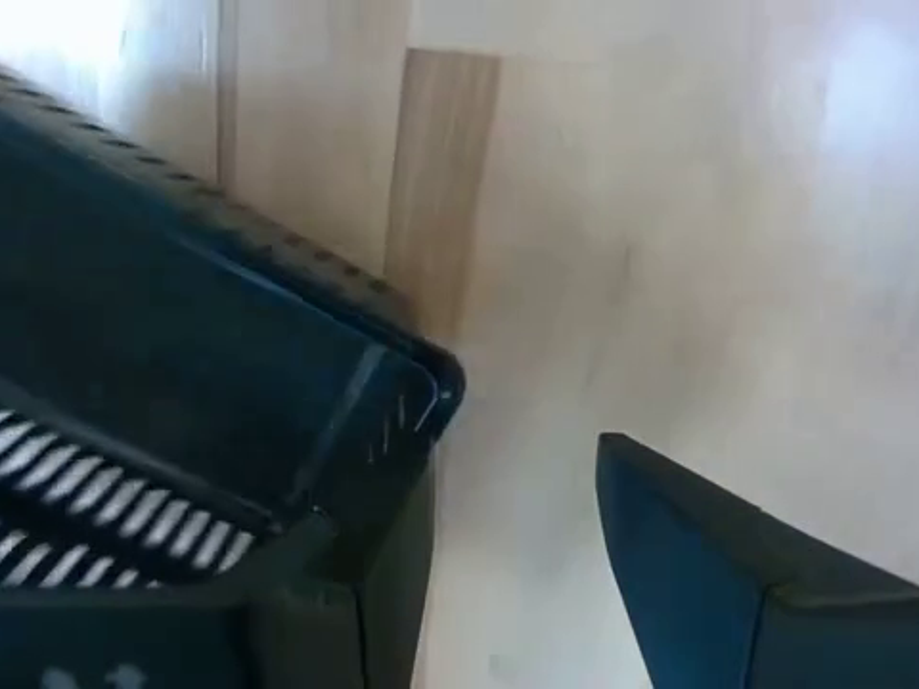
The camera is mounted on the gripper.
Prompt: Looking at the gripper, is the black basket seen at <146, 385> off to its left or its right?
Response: left

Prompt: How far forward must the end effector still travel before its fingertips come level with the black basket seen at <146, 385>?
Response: 6.8 centimetres

